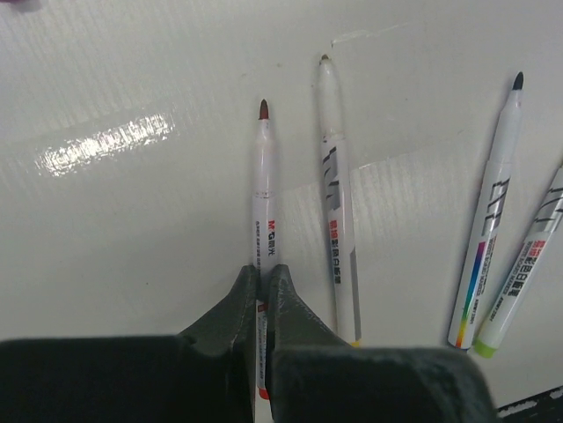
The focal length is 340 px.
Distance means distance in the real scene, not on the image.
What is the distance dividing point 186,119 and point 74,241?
0.220ft

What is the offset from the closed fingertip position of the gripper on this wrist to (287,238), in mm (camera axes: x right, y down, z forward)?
(9, -15, 0)

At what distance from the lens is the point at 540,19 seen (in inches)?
5.29

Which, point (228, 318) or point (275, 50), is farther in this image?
point (275, 50)

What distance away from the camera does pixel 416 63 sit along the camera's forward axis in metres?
0.133

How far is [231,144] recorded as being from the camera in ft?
0.437

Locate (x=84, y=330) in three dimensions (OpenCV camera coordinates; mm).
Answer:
(-89, 51, 149)

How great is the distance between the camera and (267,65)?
12.6cm

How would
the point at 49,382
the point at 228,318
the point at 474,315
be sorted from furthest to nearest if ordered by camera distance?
the point at 474,315
the point at 228,318
the point at 49,382

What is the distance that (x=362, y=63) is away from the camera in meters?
0.131

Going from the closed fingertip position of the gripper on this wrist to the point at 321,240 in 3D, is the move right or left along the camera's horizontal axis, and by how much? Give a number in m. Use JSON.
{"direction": "right", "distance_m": 0.024}

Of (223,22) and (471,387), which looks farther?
(223,22)

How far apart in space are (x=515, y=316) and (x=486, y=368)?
0.034m

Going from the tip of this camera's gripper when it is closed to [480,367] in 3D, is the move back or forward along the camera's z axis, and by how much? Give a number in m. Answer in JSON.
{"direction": "forward", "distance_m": 0.039}

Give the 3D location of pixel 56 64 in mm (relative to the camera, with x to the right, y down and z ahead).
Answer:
(-79, -52, 117)

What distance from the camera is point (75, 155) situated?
0.127 metres

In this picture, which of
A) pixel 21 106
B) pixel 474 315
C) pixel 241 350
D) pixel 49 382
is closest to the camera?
pixel 49 382

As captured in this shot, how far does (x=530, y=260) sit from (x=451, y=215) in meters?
0.045

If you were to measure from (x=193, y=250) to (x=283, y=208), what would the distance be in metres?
0.042

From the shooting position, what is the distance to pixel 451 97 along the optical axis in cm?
13.9

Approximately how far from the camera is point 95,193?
0.132 m

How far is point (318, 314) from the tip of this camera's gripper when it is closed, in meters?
0.035

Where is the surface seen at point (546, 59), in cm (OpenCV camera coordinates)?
(10.7, -6.4, 13.9)

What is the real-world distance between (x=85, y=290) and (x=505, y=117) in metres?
0.190

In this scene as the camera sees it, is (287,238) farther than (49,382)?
Yes

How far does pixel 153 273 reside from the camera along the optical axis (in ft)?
0.476

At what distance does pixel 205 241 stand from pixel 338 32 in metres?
0.097
